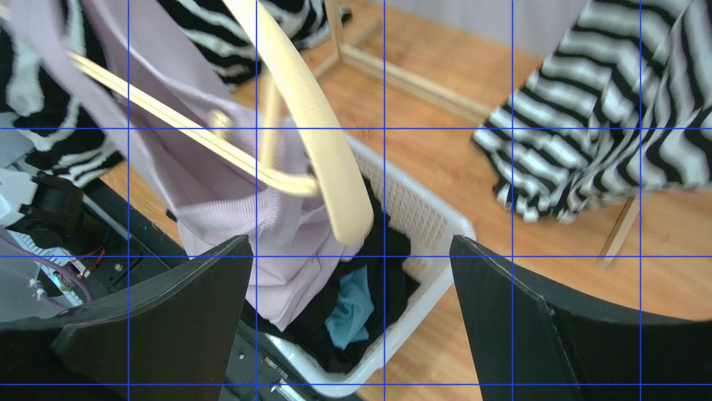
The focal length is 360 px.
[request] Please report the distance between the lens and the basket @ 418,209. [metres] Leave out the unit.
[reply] 0.497
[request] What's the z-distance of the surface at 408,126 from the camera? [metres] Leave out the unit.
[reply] 0.671
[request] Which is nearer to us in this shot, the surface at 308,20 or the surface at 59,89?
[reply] surface at 59,89
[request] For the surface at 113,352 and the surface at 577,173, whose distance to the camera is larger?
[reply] surface at 577,173
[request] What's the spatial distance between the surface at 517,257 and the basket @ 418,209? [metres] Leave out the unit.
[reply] 0.173
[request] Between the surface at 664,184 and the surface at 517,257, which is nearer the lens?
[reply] surface at 664,184
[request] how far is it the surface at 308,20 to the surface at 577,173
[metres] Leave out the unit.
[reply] 0.620
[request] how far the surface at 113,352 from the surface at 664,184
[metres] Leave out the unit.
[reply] 0.433
